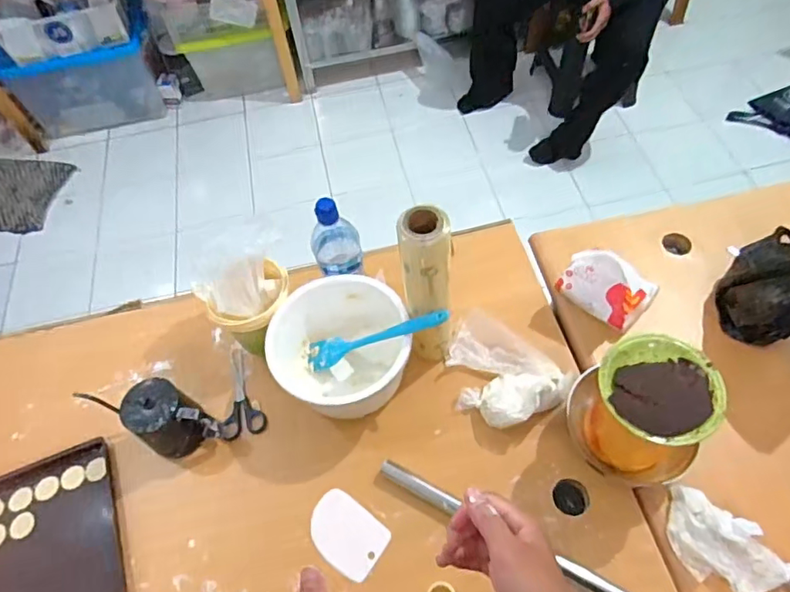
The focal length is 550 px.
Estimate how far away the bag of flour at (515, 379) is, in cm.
81.8
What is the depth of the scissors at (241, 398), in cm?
87.0
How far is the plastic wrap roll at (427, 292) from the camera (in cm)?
74.5
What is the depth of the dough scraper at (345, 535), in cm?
74.2
